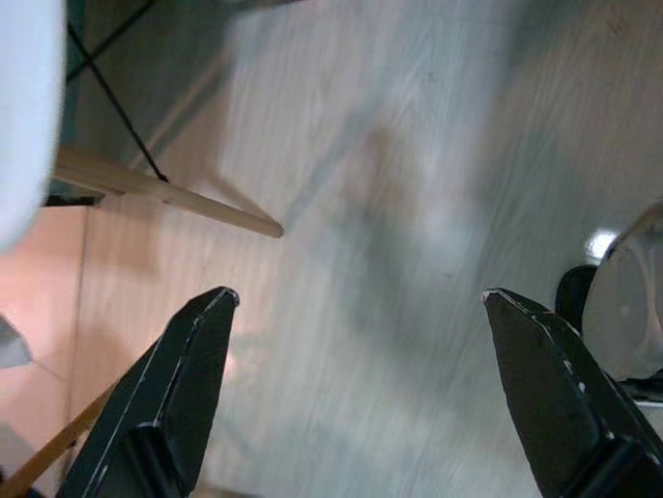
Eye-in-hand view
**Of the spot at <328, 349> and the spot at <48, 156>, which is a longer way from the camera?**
The spot at <328, 349>.

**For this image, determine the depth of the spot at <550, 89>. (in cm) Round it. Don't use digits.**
Fifty centimetres.

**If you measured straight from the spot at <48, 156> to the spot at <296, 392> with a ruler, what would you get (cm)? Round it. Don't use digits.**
Fifty-one centimetres.

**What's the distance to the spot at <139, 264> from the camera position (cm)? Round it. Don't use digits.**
Eighty-one centimetres.

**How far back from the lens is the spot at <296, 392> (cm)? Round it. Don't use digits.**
Sixty-nine centimetres.

